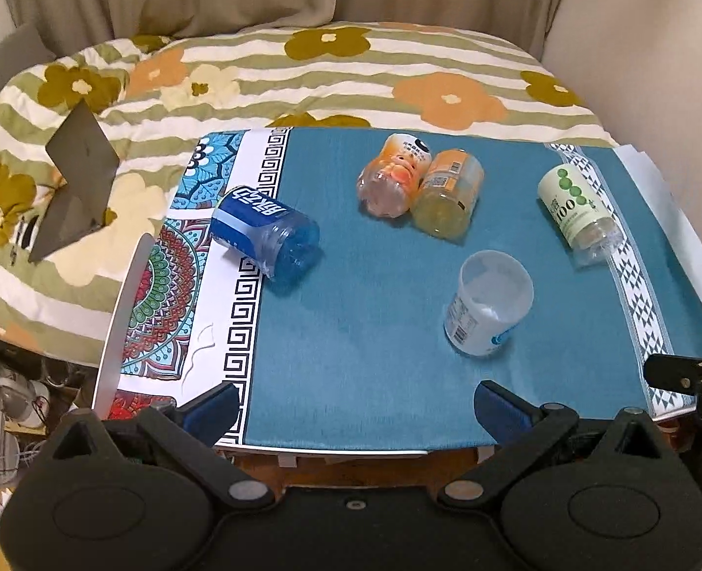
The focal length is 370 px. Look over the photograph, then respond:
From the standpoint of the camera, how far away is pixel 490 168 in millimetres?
436

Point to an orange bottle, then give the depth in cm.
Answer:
(396, 182), 33.8 cm

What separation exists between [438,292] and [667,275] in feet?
1.13

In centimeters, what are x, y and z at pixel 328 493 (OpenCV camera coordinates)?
(-0.4, 3.9, 6.0)

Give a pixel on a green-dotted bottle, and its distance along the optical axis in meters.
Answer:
(577, 212), 0.335 meters

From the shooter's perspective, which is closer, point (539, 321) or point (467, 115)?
point (539, 321)

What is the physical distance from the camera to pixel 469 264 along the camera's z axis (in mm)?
271

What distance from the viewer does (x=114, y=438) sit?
0.258 ft

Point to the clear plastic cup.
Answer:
(489, 302)

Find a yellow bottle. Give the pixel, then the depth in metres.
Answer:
(447, 199), 0.326 metres

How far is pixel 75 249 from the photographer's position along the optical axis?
1.912 ft

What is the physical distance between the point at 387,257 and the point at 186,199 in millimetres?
247

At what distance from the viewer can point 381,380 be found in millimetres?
297

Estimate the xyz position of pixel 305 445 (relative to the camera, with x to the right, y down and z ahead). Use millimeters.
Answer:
(-36, 125, 267)

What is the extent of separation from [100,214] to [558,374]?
2.637 ft

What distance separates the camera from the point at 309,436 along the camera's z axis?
0.888 feet

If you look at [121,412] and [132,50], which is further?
[132,50]

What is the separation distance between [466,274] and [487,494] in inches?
9.07

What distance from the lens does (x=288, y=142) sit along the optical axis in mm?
454

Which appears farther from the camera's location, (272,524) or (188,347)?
(188,347)

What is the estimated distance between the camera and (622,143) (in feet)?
2.87

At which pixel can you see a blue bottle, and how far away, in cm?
(266, 231), 29.9 cm
